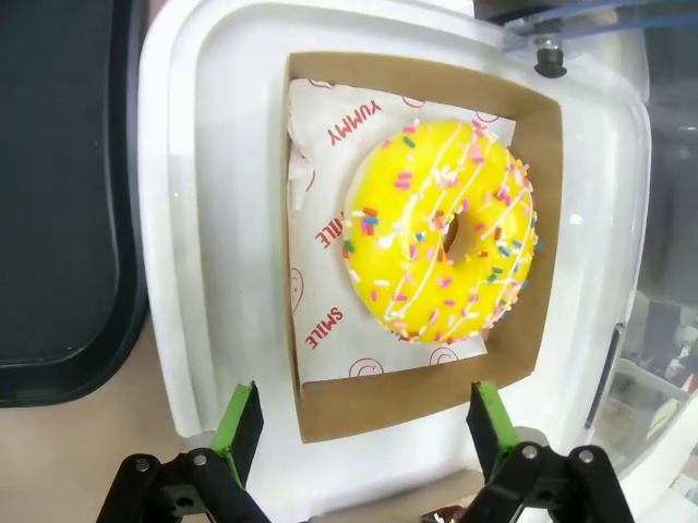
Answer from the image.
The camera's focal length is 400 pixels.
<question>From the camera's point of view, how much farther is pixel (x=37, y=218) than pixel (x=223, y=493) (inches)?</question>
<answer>Just about 1.4 inches.</answer>
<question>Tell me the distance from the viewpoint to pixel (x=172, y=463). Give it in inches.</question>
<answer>That's 3.8 inches.</answer>
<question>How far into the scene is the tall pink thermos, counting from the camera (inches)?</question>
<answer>I don't see the tall pink thermos anywhere in the frame.</answer>
